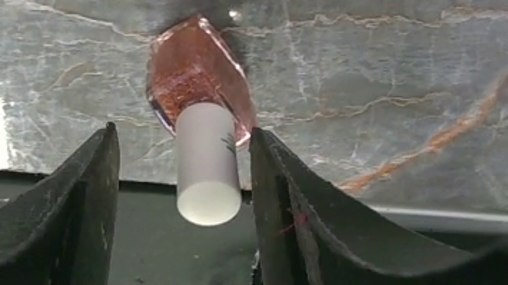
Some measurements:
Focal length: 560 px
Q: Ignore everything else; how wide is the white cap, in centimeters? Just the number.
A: 1.4
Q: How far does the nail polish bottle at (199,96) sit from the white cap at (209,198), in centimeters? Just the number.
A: 3.3
